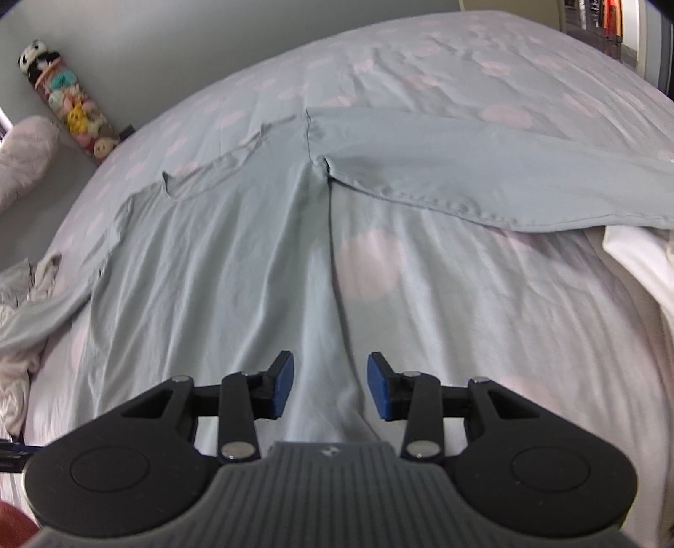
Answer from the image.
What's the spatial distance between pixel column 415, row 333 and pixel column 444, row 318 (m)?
0.025 m
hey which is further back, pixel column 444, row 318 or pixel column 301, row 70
Pixel column 301, row 70 is the farther one.
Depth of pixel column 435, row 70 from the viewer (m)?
Somewhere near 0.436 m.
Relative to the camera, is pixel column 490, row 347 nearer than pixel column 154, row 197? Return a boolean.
true
